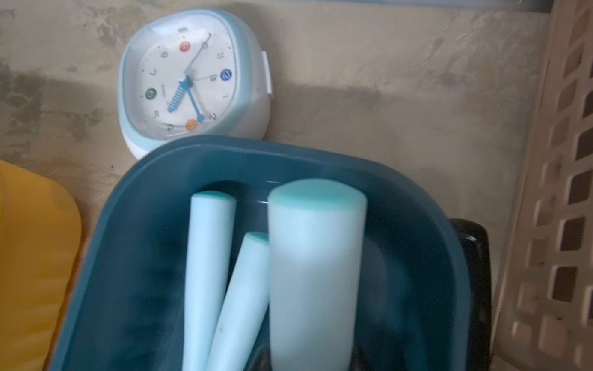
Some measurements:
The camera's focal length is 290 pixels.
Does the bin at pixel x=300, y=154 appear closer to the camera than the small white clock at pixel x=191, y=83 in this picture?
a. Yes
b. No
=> a
